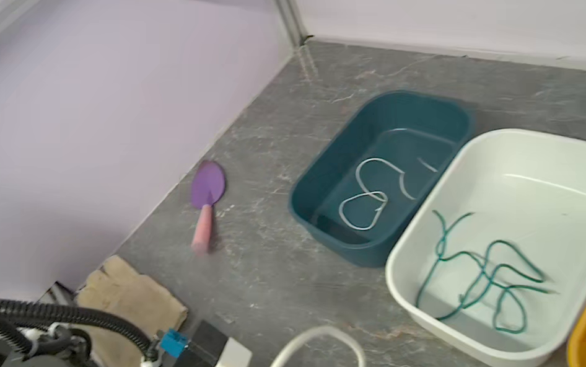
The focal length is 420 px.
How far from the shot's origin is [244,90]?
948 mm

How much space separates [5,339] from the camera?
0.965 feet

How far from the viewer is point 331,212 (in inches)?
24.23

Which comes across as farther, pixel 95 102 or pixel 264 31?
pixel 264 31

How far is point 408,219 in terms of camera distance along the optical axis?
497mm

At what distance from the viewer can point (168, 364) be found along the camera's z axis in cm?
27.7

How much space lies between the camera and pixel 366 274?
540mm

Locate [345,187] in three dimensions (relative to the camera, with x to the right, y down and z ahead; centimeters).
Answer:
(7.5, 0.6, 63.7)

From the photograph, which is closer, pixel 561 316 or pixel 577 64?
pixel 561 316

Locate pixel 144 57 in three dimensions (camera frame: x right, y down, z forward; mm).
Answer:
(-279, -219, 760)

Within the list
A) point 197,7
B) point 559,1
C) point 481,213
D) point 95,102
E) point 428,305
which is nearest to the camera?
point 428,305

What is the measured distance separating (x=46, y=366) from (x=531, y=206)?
519 mm

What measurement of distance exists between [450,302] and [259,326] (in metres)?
0.234

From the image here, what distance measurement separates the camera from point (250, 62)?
0.940 metres

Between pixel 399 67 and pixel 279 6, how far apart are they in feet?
1.066

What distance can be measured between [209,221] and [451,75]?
448 millimetres

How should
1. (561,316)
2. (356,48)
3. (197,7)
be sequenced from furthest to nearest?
1. (356,48)
2. (197,7)
3. (561,316)

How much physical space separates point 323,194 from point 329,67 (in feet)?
1.071

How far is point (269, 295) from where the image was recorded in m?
0.571

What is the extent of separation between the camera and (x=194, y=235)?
0.699m

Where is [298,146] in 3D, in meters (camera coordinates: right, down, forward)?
(0.006, -0.060, 0.741)

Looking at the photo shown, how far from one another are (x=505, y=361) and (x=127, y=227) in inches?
27.43

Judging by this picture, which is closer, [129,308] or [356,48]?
[129,308]
